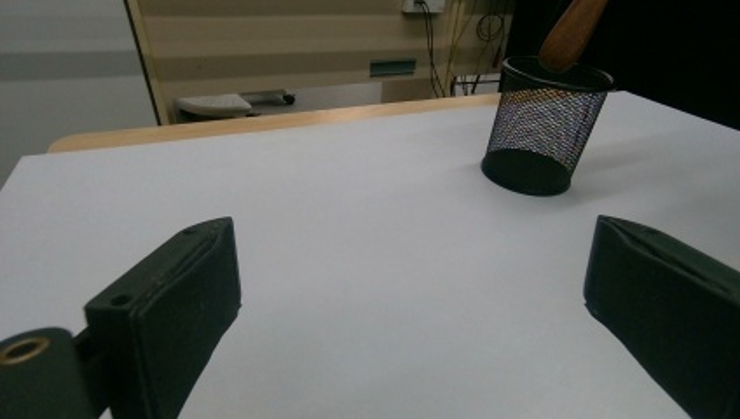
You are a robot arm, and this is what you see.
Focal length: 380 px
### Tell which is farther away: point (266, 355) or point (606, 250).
point (266, 355)

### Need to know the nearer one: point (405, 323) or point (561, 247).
point (405, 323)

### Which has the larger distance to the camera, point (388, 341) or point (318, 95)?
point (318, 95)

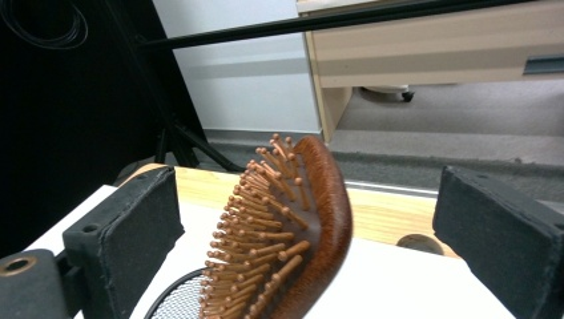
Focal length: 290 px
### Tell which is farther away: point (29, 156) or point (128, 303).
point (29, 156)

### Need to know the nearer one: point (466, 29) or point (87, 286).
point (87, 286)

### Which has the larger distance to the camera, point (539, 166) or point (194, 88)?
point (194, 88)

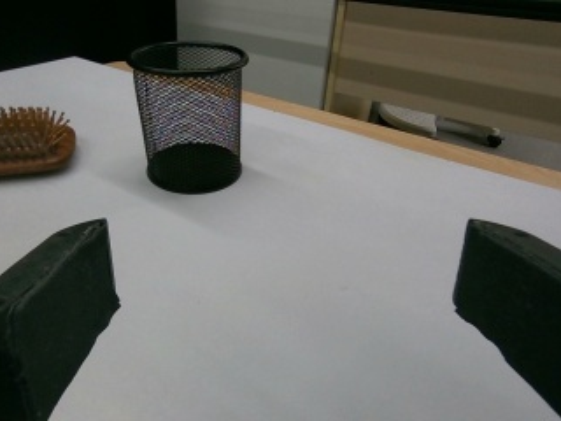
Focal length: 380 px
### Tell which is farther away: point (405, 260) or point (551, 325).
point (405, 260)

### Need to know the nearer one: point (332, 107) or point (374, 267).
point (374, 267)

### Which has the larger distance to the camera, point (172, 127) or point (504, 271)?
point (172, 127)

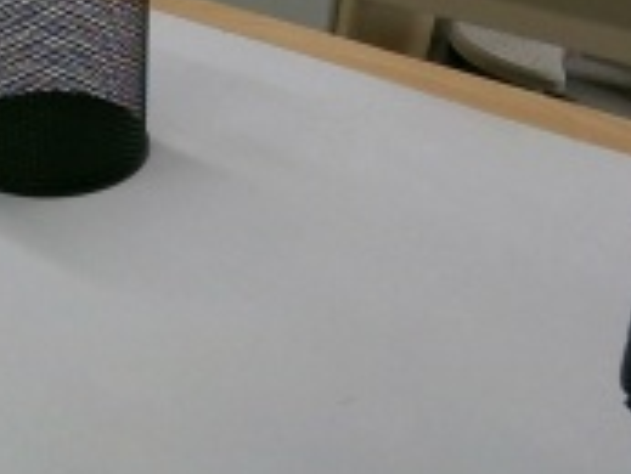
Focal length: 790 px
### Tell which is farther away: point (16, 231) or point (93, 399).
point (16, 231)

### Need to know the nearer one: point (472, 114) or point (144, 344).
point (144, 344)

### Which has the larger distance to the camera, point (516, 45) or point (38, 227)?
point (516, 45)

